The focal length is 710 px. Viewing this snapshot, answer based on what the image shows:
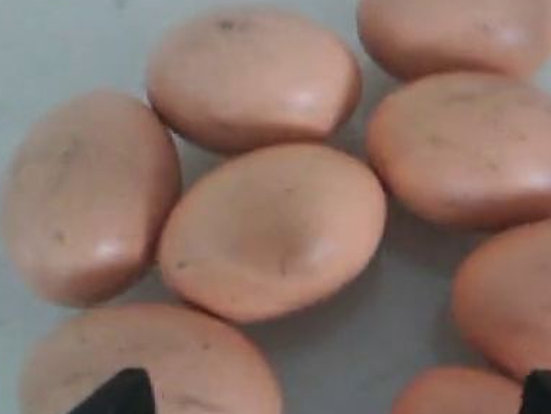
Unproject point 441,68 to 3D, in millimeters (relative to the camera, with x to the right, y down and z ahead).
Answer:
(41, -34, 174)

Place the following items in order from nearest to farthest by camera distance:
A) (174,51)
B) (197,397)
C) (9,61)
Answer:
(197,397)
(174,51)
(9,61)

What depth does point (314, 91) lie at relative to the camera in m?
0.170

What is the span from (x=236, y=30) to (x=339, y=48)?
25 millimetres

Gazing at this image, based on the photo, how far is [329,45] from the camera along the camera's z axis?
0.573ft

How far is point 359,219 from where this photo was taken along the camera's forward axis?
15.4 centimetres

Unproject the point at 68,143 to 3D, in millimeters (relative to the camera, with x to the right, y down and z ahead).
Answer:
(-47, -14, 168)

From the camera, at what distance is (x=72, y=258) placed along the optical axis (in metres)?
0.161

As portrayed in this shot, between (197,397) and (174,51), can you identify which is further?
(174,51)

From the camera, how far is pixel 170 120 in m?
0.181

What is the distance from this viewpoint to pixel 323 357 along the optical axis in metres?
0.187

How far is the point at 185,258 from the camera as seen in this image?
159 millimetres

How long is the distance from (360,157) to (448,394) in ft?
0.276

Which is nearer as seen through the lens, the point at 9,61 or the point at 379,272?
the point at 379,272

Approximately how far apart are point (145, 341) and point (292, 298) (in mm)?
32

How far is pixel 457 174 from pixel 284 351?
68 millimetres

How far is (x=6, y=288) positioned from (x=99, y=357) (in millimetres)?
71

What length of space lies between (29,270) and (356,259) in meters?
0.073

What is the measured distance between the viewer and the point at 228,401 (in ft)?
0.471

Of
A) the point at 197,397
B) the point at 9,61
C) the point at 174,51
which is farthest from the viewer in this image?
the point at 9,61

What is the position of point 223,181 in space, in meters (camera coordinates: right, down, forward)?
(-0.012, -0.006, 0.162)

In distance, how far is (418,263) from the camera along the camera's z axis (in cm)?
19.3
